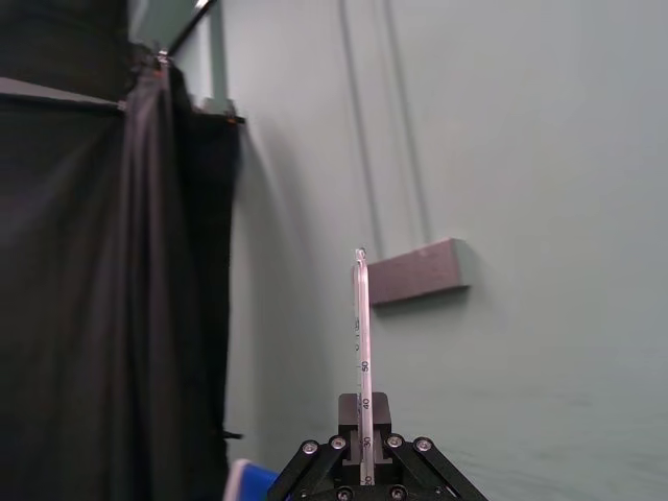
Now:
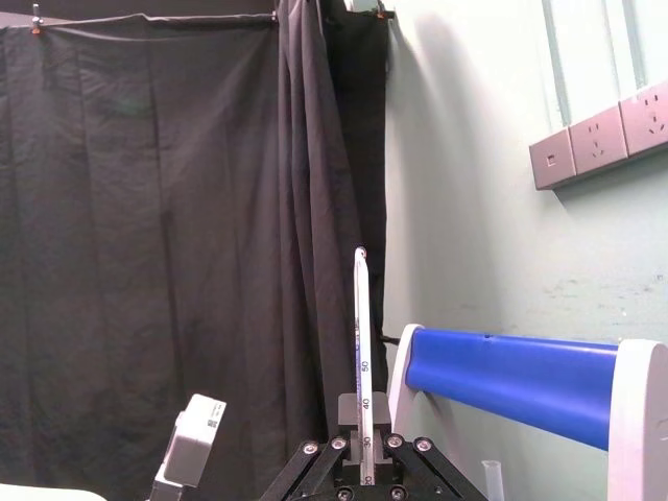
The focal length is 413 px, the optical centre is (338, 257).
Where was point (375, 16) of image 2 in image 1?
[226, 120]
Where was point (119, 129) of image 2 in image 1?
out of view
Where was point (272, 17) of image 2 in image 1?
[119, 107]
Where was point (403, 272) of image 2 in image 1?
[246, 364]
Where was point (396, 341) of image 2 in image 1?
[237, 437]
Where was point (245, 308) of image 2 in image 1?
[65, 419]
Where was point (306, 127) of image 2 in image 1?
[149, 230]
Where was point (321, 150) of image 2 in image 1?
[164, 257]
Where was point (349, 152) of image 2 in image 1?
[194, 248]
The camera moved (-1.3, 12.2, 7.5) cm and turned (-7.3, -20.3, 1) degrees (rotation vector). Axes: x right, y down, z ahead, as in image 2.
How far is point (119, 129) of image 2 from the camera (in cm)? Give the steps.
Same point in image 1: out of view, so can't triangulate
Estimated depth ≈ 114.3 cm
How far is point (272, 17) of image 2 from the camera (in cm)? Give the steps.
Same point in image 1: (119, 107)
Lens distortion: small
Corrected for the turn = (119, 107) rotated by (7.3, 20.3, -1) degrees = (274, 68)
Disparity in y = 68 - 17 = 51 px
Pixels from centre = 68 - 257 = -189 px
Depth = (focal length · move down - pixels from centre · move ahead) / disparity = (413 · 12.2 - (-189) · 7.5) / 51 = (5038.6 - (-1417.5)) / 51 = 6456.1 / 51 = 126.6 cm
